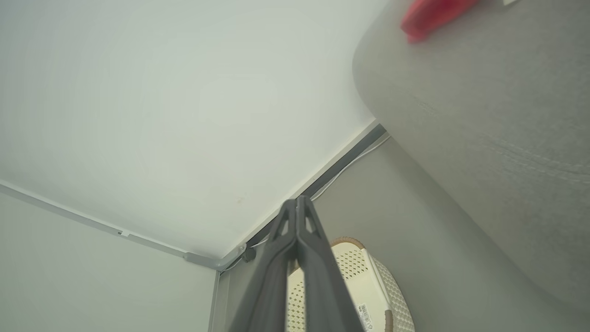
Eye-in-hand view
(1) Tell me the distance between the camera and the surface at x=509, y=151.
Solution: 17 cm.
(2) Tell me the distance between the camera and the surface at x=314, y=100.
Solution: 72 cm.
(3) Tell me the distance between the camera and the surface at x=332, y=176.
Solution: 90 cm.
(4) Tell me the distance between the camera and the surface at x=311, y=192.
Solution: 93 cm.
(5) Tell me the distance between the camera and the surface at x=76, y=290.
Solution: 68 cm.
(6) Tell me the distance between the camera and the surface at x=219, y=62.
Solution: 61 cm.
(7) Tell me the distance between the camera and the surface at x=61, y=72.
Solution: Approximately 56 cm.
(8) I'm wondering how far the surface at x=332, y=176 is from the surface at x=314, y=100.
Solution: Roughly 31 cm.
